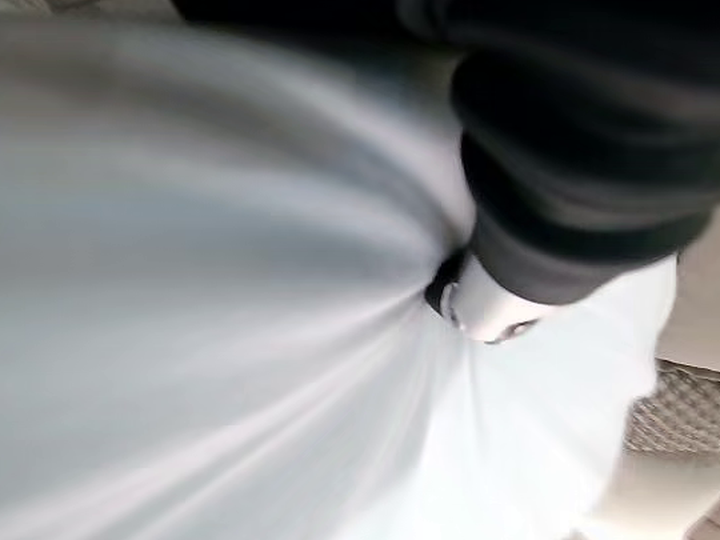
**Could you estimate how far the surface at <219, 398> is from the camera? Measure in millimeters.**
88

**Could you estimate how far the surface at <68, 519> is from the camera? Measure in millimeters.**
77

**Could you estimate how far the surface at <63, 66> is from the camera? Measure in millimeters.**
70

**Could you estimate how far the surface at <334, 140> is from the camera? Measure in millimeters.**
89

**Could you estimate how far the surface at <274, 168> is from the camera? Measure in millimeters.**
86

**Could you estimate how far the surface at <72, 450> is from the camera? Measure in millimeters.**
76

